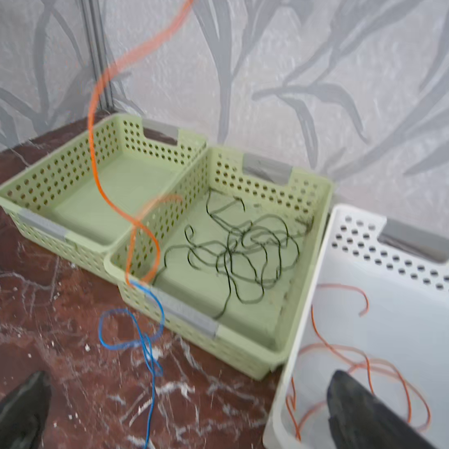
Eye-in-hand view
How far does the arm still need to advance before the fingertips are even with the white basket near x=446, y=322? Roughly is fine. Approx. 8 inches.
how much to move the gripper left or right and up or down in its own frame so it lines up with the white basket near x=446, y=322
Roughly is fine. Right 13 inches, down 7 inches.
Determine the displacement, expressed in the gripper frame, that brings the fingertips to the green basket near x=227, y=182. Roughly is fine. Right 3 inches, down 3 inches, forward 17 inches.
